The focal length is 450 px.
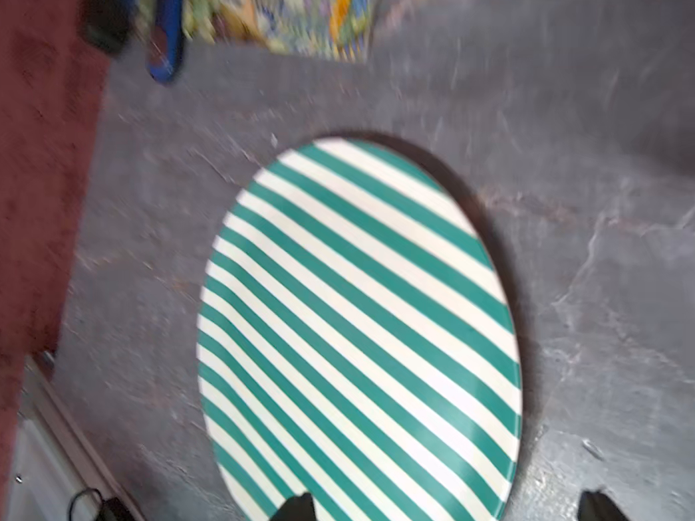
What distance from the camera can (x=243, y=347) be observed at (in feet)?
1.107

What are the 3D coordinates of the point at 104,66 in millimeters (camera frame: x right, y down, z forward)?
(-241, -187, 528)

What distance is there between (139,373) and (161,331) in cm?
5.2

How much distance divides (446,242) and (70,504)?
1.521 feet

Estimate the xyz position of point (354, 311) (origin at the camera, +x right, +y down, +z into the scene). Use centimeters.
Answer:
(0.6, 2.8, 26.8)

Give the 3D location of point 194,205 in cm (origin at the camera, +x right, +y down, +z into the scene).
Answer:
(-11.3, -3.9, 38.1)

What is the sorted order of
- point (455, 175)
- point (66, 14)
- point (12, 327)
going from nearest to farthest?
point (455, 175), point (66, 14), point (12, 327)

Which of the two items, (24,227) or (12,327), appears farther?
(12,327)

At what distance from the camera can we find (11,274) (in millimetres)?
559

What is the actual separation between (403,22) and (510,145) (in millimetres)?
94

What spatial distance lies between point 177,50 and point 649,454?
1.329 feet

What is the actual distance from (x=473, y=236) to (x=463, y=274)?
0.019 m

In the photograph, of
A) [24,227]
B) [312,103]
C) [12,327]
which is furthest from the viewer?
[12,327]

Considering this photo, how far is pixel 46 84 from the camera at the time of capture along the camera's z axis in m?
0.504

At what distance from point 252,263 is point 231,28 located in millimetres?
157

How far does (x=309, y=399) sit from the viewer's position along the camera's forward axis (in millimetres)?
293

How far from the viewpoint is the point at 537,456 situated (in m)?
0.200

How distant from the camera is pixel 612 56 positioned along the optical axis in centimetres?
17.6

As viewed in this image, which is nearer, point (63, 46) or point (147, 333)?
point (147, 333)

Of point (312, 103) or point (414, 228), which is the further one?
point (312, 103)

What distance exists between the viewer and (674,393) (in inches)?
6.32

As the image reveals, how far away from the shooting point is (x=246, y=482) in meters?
0.334

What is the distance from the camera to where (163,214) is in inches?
16.20
